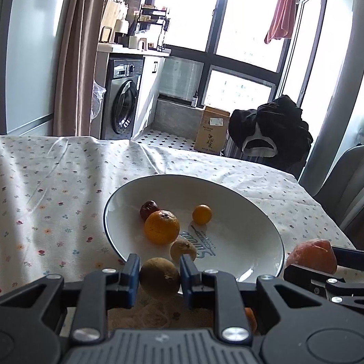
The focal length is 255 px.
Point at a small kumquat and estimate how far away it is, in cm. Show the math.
Position in the image: (202, 214)
Edge pixels: (196, 224), (207, 205)
Apparent size = √((207 - 196)² + (224 - 205)²) = 22 px
True size ≈ 2.7 cm
Distance from the camera = focal length × true size / apparent size = 255 × 2.7 / 22 = 31.3 cm
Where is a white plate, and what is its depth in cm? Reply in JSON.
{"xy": [249, 262], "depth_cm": 27.3}
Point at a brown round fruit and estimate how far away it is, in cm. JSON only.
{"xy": [160, 277], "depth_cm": 12.3}
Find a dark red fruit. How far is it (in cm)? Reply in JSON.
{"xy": [149, 208], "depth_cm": 29.9}
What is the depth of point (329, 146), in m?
1.091
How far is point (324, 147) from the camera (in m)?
1.114
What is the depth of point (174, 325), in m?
0.204
